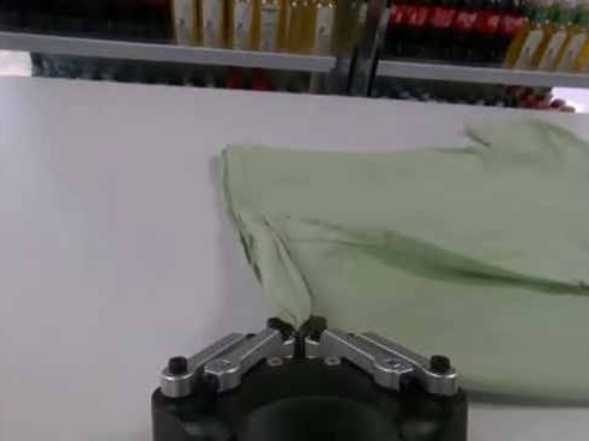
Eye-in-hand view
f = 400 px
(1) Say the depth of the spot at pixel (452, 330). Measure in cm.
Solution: 27.0 cm
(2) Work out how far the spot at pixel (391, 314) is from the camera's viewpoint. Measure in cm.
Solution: 26.8 cm
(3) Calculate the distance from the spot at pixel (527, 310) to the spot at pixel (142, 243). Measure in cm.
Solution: 27.7 cm
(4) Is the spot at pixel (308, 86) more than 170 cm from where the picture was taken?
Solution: no
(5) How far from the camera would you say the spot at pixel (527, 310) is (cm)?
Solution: 27.8 cm
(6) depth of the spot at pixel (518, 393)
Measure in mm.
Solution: 226 mm
